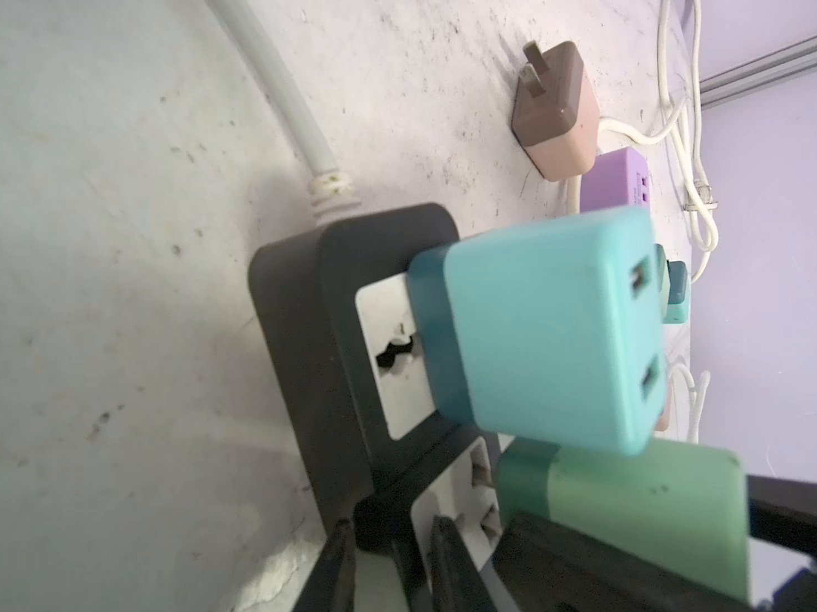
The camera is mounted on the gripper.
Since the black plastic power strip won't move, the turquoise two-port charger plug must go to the left in the image to meet it.
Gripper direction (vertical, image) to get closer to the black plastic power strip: up.
